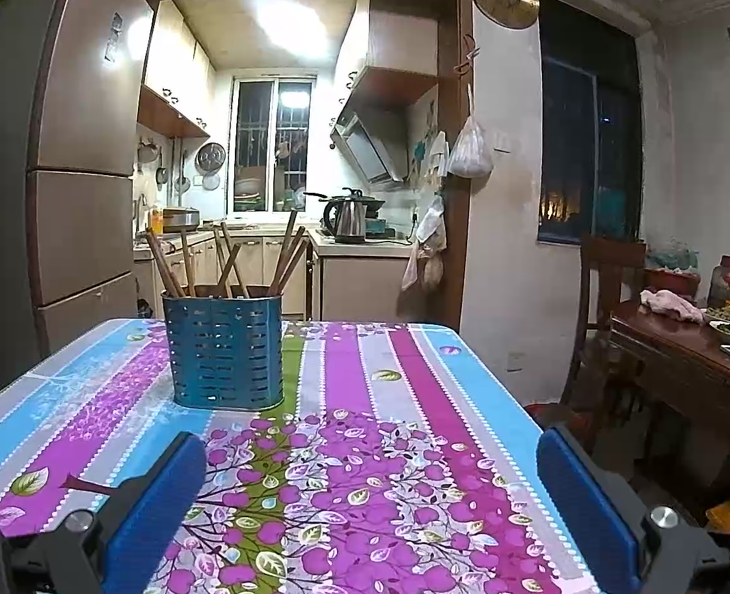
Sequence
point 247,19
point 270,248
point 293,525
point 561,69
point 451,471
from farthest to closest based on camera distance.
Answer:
point 270,248
point 247,19
point 561,69
point 451,471
point 293,525

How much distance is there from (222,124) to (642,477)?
12.977 feet

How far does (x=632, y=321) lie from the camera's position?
92.9cm

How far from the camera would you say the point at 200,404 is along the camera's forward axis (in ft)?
1.509

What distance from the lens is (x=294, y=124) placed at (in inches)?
139.39

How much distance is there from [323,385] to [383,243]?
1.507 meters

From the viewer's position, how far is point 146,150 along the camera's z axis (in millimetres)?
2605

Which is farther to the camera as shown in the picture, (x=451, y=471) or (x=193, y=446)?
(x=451, y=471)

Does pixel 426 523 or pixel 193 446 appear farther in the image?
pixel 426 523

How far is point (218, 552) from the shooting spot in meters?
0.243

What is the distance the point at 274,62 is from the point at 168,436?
359.9 centimetres

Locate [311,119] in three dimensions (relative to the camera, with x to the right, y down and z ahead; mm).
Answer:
(-509, -1705, 3545)

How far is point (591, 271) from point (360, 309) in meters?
1.172

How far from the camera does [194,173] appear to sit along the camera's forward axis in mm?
3321

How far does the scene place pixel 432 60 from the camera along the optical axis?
1.700m

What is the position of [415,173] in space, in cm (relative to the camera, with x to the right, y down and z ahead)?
(29.2, -72.6, 225.6)

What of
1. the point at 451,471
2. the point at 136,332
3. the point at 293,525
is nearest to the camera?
the point at 293,525

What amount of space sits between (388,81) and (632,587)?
2.172 meters

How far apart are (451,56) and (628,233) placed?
1386 mm

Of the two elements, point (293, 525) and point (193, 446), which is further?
point (293, 525)

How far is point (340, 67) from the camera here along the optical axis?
8.951 ft

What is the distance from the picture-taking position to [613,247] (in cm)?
170.8

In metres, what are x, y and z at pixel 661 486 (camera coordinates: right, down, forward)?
(1.090, 0.675, 1.037)
